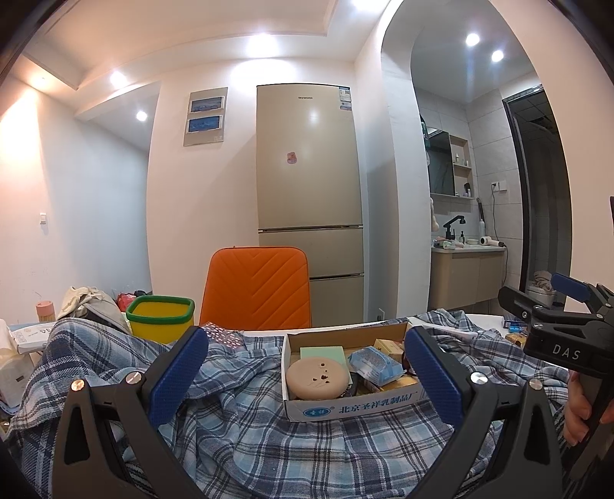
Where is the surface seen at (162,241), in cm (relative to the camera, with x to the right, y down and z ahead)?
(-109.1, -13.4, 154.0)

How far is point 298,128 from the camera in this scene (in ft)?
3.524

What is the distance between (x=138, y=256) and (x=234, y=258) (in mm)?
3073

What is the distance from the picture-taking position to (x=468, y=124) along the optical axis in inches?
67.89

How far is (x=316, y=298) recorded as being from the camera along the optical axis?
1.184 metres

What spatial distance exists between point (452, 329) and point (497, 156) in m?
2.096

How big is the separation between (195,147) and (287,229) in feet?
3.521

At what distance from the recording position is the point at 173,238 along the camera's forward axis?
5.084 ft

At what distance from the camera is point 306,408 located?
233 mm

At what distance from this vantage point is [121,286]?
2.468 metres

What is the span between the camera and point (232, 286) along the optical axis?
0.734 m

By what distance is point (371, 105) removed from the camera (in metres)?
1.403

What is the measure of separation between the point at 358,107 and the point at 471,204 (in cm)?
136.9

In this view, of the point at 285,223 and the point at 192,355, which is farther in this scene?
the point at 285,223

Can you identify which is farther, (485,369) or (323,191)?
(323,191)

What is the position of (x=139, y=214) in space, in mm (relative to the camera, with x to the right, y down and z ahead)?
(-2511, -671, 2852)

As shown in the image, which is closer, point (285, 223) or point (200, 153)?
point (285, 223)

